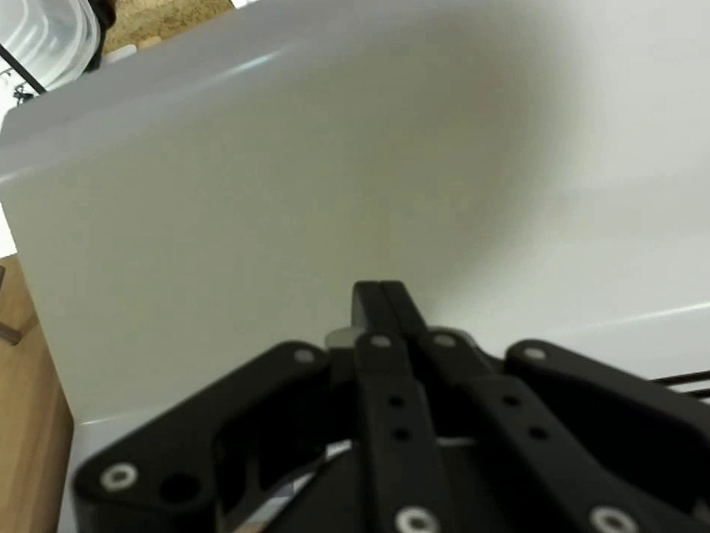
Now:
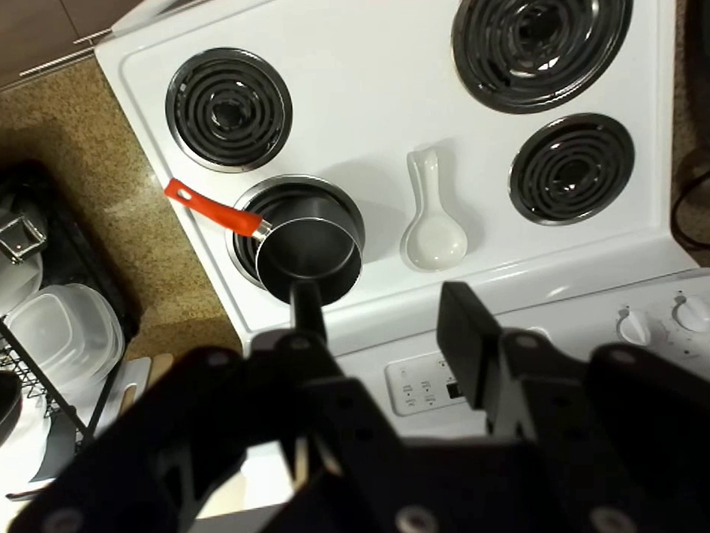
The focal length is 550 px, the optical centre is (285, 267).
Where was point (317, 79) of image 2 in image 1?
out of view
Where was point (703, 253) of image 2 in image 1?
out of view
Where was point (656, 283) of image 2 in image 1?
out of view
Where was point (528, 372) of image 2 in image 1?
on the gripper
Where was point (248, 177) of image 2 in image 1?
out of view
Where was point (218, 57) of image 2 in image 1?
out of view
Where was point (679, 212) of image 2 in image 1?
out of view
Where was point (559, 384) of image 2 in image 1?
on the gripper
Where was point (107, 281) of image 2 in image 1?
out of view
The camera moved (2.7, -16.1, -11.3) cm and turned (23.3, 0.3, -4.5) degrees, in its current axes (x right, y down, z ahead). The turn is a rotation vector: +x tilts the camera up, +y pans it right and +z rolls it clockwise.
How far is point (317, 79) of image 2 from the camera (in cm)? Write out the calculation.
In image 1: out of view, so can't triangulate
Estimated depth ≈ 77.8 cm
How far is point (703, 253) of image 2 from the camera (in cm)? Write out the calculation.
In image 1: out of view, so can't triangulate
Estimated depth ≈ 93.8 cm
